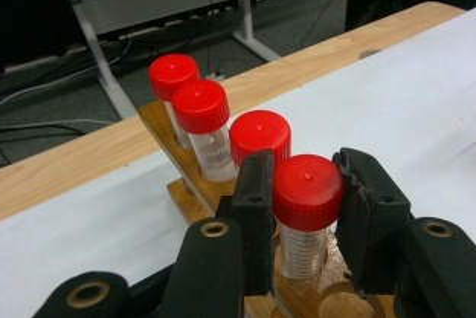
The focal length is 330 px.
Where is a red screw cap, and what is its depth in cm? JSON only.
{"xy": [260, 130], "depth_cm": 9.5}
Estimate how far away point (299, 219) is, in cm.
8.5
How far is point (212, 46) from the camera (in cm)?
177.3
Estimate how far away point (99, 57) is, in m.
1.403
